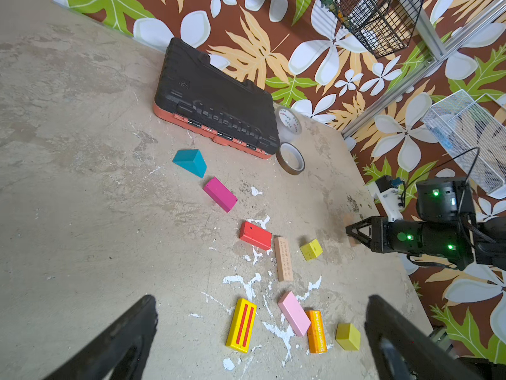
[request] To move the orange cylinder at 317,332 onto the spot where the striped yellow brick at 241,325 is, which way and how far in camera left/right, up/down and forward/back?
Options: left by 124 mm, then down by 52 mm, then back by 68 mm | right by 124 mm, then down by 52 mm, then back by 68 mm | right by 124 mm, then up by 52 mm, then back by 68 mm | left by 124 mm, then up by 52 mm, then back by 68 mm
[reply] left by 124 mm, then up by 52 mm, then back by 68 mm
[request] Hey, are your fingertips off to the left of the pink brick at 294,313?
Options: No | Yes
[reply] Yes
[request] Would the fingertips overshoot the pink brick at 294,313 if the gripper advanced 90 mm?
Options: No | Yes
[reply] No
